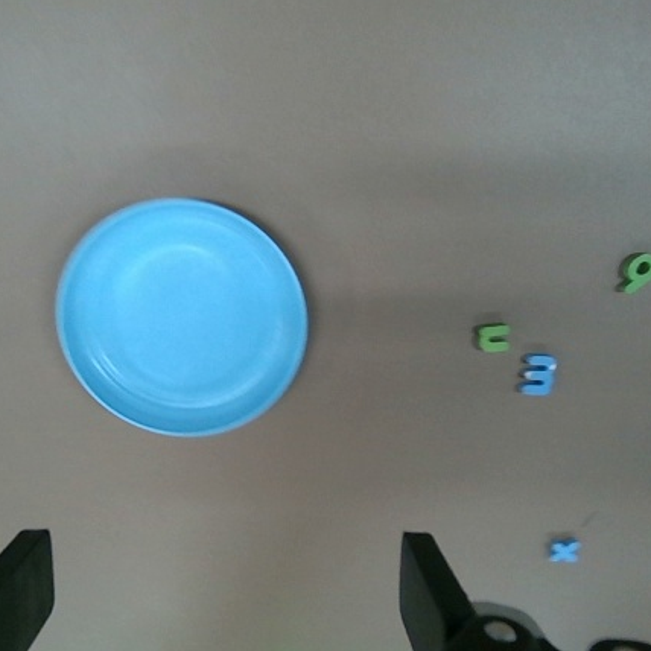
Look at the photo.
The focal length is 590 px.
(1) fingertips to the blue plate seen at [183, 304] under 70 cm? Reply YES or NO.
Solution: YES
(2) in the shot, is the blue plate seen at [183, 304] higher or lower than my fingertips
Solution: higher
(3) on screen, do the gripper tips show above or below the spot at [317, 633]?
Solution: above
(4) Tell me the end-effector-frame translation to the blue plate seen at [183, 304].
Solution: left by 5.7 cm, up by 6.5 cm and forward by 33.3 cm
